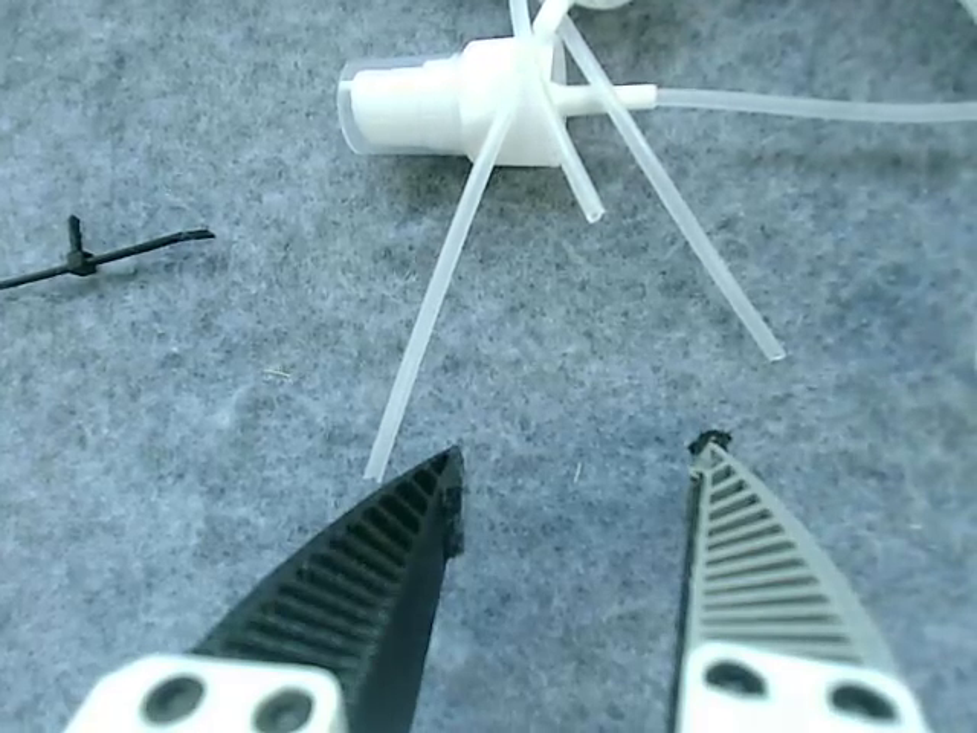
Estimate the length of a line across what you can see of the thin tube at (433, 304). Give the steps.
Physical span ≈ 7.8 cm
Opposite edges: (370, 478), (509, 98)
Span in pixels = sqrt((509 - 370)^2 + (478 - 98)^2) = 405 px
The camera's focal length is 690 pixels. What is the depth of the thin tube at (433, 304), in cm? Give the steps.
Distance from the camera = focal length * physical span / span in pixels = 690 * 7.8 / 405 = 13.3 cm
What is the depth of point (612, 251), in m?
0.132
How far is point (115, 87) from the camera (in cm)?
16.1
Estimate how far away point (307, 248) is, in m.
0.147
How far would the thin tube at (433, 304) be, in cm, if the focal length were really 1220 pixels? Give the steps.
Distance from the camera = focal length * physical span / span in pixels = 1220 * 7.8 / 405 = 23.5 cm
